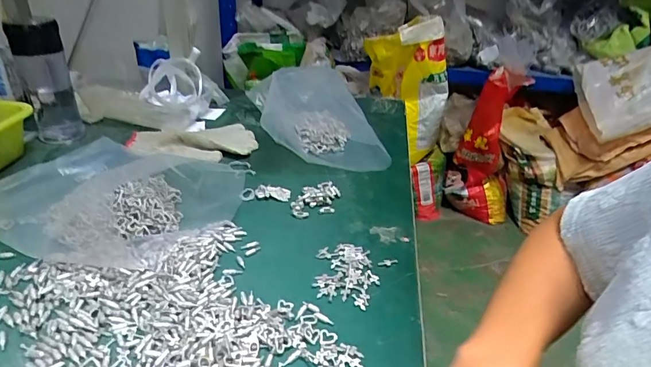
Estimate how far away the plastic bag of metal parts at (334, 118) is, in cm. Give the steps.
Edge pixels: (272, 74), (389, 167)
True size ≈ 25.2 cm
Apparent size = √((389 − 272)² + (167 − 74)²) = 149 px
Focal length ≈ 430 px
Depth = focal length × true size / apparent size = 430 × 25.2 / 149 = 72.7 cm
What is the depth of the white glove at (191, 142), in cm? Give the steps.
Edge pixels: (127, 147), (255, 137)
True size ≈ 20.8 cm
Apparent size = √((255 − 127)² + (147 − 137)²) = 128 px
Depth = focal length × true size / apparent size = 430 × 20.8 / 128 = 69.9 cm
